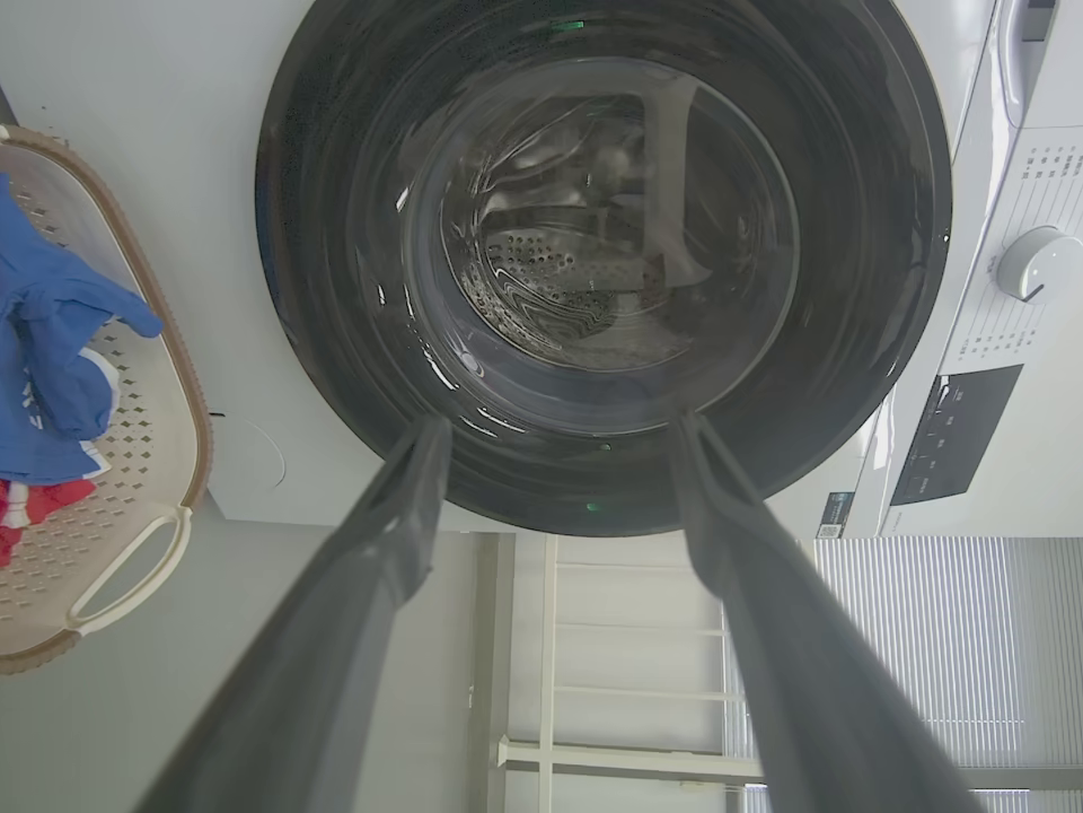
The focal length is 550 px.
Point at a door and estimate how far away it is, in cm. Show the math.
Pixel: (880, 227)
Endpoints: (264, 268), (943, 268)
Apparent size = 943 − 264 = 679 px
Actual size ≈ 49.1 cm
Distance = focal length × actual size / apparent size = 550 × 49.1 / 679 = 39.8 cm
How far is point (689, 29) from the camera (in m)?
0.337
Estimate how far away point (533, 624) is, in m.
2.065
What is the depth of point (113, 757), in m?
0.527
